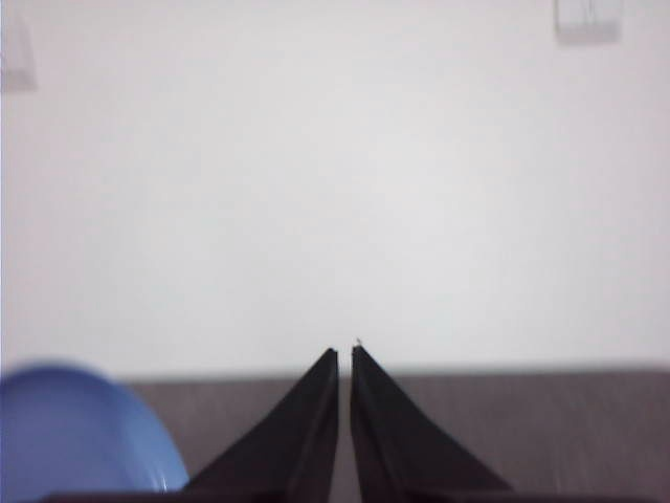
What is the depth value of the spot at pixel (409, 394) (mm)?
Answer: I'd say 674 millimetres.
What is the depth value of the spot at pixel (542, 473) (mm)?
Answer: I'd say 469 millimetres.
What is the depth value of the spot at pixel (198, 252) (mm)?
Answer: I'd say 755 millimetres.
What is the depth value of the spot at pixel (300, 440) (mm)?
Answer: I'd say 78 millimetres.
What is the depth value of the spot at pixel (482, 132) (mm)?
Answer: I'd say 694 millimetres.
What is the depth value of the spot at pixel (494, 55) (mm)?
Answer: I'd say 676 millimetres.
